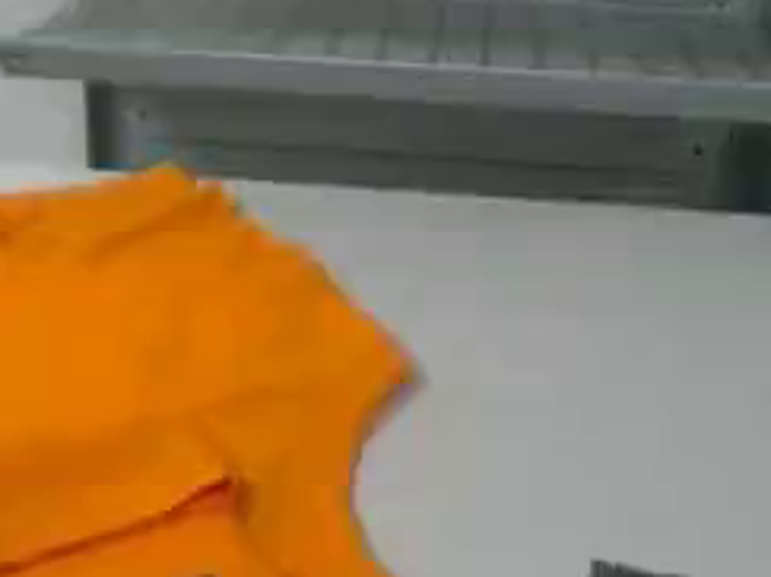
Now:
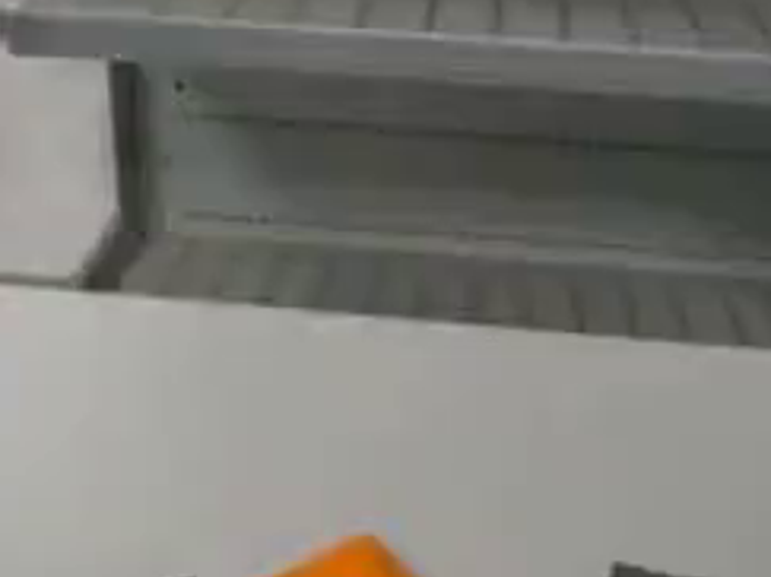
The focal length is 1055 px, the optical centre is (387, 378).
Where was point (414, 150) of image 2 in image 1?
[338, 166]
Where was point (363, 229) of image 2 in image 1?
hidden
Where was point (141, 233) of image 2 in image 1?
hidden
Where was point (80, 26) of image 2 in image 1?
[60, 55]
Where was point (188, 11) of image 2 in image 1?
[142, 43]
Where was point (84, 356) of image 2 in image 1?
[34, 192]
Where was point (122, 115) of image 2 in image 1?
[97, 138]
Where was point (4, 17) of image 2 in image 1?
out of view
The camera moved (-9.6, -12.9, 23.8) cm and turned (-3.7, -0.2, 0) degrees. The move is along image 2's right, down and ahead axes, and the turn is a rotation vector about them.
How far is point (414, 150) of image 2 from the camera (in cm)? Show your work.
Match in image 1: (338, 166)
Lens distortion: small
With the camera's turn undone = (338, 166) rotated by (3.7, 0.2, 0) degrees = (341, 94)
Shift in x = 341 - 414 = -73 px
Pixels from centre = 341 - 387 = -46 px
Depth = (focal length * move right - pixels from centre * move ahead) / shift = (1055 * (-9.6) - (-46) * 23.8) / (-73) = (-10128 - (-1094.8)) / (-73) = -9033.2 / (-73) = 123.7 cm
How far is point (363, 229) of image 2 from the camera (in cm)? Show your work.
Match in image 1: hidden, so can't triangulate
Depth by eye ~ 130.8 cm
